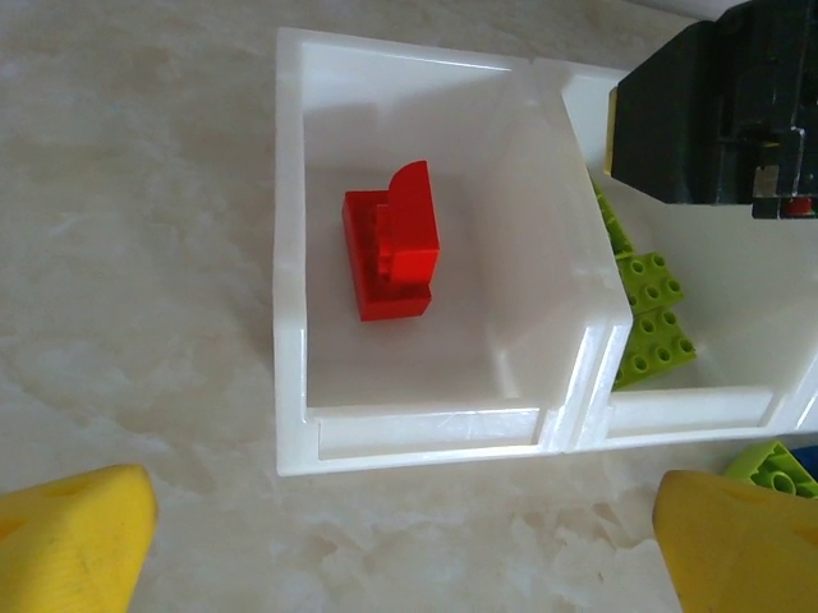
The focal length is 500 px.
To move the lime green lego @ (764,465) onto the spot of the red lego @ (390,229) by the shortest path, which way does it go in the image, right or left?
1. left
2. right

1

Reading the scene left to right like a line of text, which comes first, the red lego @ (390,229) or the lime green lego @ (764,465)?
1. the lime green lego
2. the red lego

2

